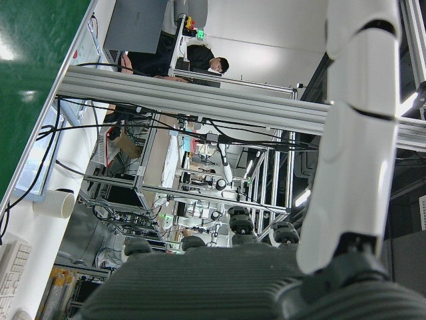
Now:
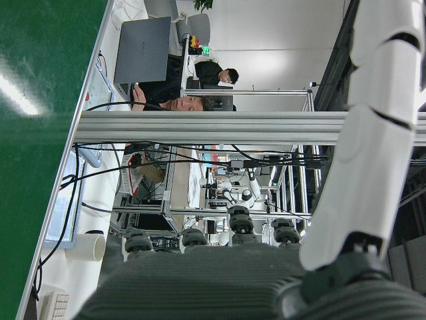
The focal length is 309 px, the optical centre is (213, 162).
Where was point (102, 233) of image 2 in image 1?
[72, 192]
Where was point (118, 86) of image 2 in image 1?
[107, 52]
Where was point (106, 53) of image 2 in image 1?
[100, 16]
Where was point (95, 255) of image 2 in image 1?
[63, 212]
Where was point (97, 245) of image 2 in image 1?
[66, 203]
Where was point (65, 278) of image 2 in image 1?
[30, 230]
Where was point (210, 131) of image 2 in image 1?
[192, 102]
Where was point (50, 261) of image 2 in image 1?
[17, 212]
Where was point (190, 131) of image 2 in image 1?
[173, 100]
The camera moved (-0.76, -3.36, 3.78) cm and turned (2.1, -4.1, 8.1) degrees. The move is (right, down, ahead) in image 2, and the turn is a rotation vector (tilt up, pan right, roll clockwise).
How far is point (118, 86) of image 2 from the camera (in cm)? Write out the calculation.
In image 1: (107, 52)
Lens distortion: small
Without the rotation = (107, 52) rotated by (-2.1, 4.1, -8.1) degrees = (119, 81)
Shift in y = 81 − 86 = -5 px, too small to triangulate
Depth by eye ≈ 130.2 cm
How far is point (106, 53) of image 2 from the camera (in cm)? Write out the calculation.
In image 1: (100, 16)
Lens distortion: small
Without the rotation = (100, 16) rotated by (-2.1, 4.1, -8.1) degrees = (108, 48)
Shift in y = 48 − 53 = -5 px, too small to triangulate
Depth by eye ≈ 121.9 cm
